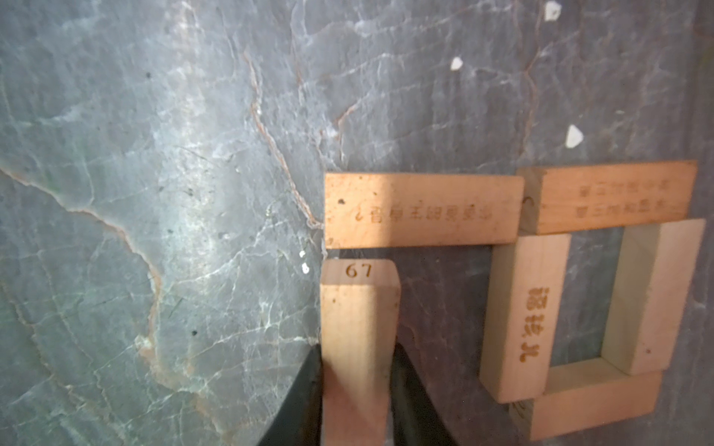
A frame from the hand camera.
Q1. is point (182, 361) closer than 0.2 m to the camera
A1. Yes

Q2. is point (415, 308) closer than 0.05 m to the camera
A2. No

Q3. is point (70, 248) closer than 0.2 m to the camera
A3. Yes

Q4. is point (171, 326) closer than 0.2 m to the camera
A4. Yes

